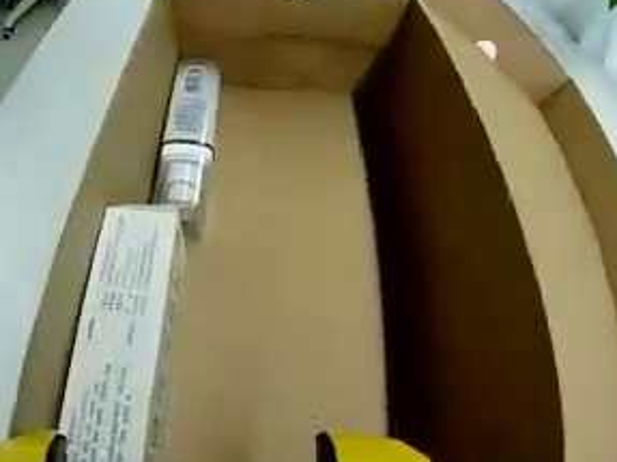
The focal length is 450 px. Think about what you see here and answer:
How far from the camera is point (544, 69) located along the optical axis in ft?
0.98

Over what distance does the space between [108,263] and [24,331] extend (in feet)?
0.28

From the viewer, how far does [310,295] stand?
8.67 inches

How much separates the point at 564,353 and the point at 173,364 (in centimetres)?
15.8

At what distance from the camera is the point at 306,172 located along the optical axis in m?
0.27

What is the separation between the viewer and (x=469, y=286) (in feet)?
0.59

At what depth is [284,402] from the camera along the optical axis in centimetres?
18.8

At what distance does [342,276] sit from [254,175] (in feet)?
0.26

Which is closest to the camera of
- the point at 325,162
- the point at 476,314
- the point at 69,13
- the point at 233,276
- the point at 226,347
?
the point at 476,314

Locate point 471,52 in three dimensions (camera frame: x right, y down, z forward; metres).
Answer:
(0.107, -0.108, 0.255)

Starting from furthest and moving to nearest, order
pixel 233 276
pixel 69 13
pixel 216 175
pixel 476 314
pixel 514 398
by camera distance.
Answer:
pixel 69 13, pixel 216 175, pixel 233 276, pixel 476 314, pixel 514 398

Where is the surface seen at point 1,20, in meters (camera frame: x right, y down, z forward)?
(-1.389, -1.043, 1.615)

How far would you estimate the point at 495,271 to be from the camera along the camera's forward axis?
16.4 centimetres

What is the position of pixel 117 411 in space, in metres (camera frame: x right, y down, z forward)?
(-0.054, 0.054, 0.116)

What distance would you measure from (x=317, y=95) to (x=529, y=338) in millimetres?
225

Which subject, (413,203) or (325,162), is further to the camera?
(325,162)

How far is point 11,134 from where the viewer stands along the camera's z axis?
25.3 centimetres

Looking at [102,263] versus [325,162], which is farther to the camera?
[325,162]

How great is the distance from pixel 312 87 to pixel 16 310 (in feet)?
0.77

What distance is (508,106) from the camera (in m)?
0.25

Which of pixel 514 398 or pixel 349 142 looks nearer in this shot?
pixel 514 398

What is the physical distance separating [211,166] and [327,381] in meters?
0.12

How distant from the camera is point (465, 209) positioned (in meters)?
0.19
